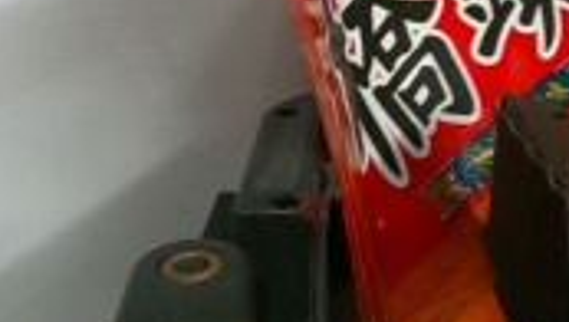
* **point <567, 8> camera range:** 11.2 cm.
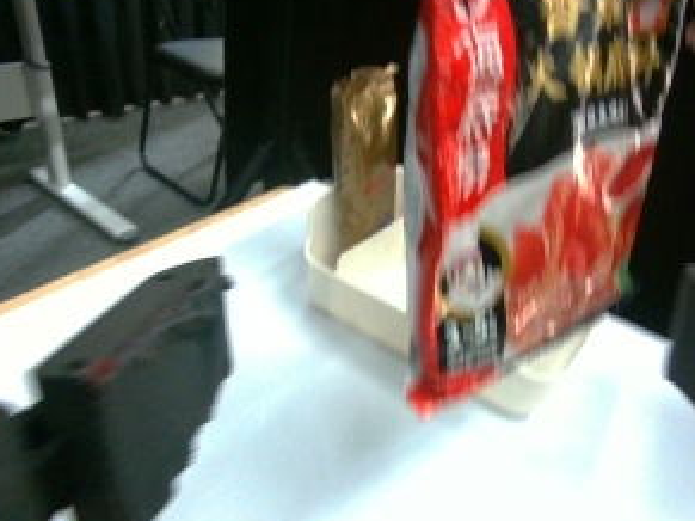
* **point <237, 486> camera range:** 30.8 cm.
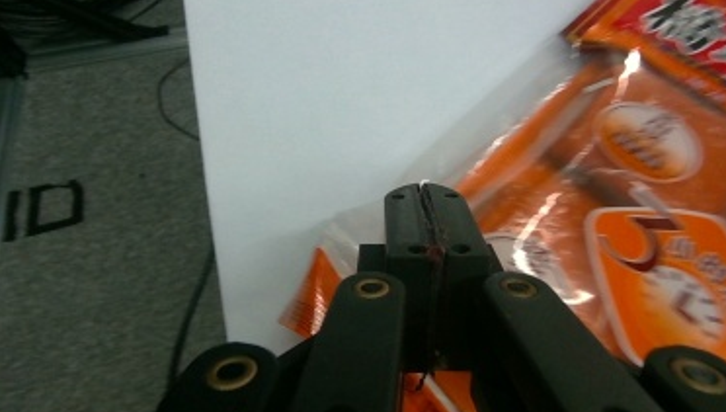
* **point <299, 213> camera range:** 14.8 cm.
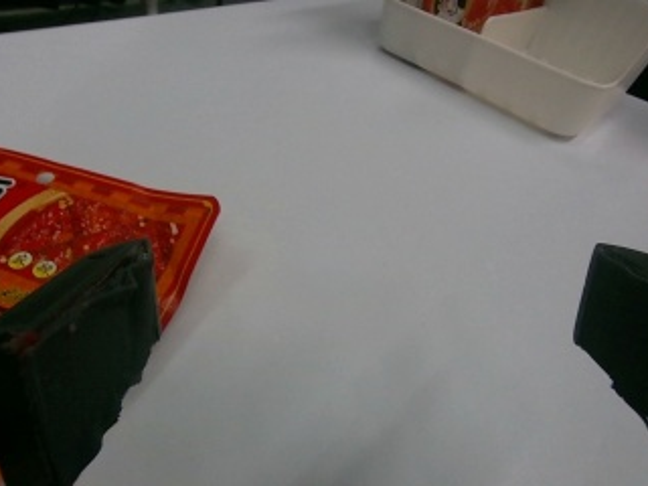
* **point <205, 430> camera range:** 15.3 cm.
